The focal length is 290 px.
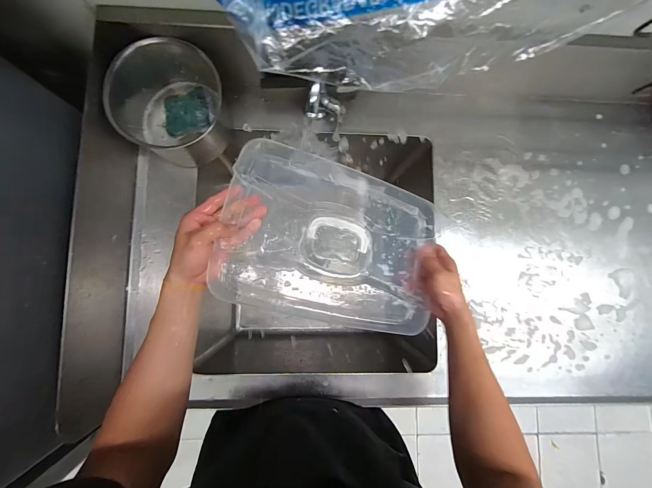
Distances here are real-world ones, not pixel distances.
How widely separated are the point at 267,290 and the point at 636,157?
86.9cm

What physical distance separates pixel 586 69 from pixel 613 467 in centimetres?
188.4

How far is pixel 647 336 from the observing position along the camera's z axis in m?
0.637

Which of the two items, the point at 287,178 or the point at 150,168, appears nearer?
the point at 287,178

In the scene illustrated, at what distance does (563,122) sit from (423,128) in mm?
331

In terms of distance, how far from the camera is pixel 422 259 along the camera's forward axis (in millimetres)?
555

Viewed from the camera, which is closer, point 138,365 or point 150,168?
point 138,365

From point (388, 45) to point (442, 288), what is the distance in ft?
1.453

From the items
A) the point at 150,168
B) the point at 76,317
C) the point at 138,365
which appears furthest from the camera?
the point at 150,168

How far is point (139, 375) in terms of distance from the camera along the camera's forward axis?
14.84 inches

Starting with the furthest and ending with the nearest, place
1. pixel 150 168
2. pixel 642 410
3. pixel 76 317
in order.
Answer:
pixel 642 410, pixel 150 168, pixel 76 317

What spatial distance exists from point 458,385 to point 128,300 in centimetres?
62.1

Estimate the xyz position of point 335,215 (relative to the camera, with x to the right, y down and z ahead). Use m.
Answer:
(0.016, -0.051, 0.523)

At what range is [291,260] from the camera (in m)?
0.489

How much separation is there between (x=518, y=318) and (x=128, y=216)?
0.830 m

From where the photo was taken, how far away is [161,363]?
39.3cm

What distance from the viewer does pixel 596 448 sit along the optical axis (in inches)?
56.11

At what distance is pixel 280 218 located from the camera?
1.608 ft

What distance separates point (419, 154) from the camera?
663 mm

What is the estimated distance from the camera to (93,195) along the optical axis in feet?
1.556

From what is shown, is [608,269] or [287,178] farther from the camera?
[608,269]

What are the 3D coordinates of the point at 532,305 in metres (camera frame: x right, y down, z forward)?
(0.446, 0.133, 0.632)

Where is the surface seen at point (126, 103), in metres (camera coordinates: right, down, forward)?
(-0.378, -0.266, 0.553)
